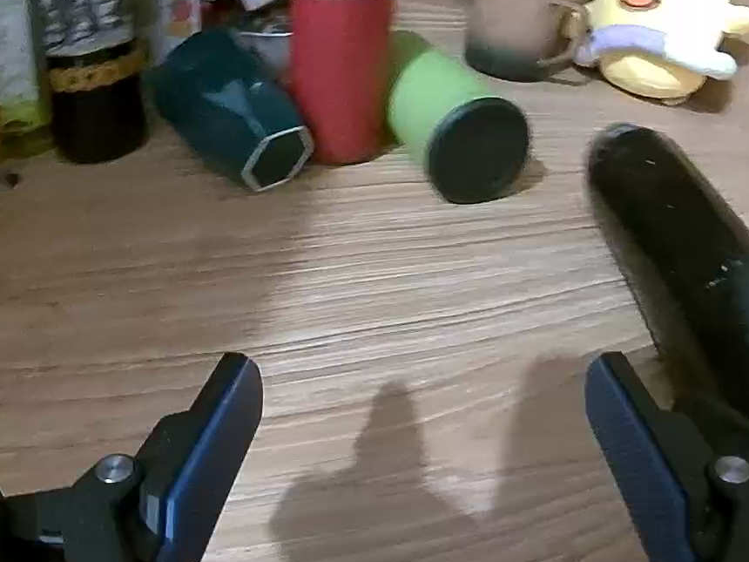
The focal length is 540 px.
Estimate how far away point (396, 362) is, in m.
0.205
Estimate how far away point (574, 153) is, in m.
0.386
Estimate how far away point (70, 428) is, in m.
0.151
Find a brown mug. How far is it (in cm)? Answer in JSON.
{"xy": [523, 30], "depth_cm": 46.8}
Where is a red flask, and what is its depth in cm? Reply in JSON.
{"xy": [340, 10], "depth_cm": 27.0}
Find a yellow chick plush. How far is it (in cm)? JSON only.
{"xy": [659, 15], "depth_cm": 45.2}
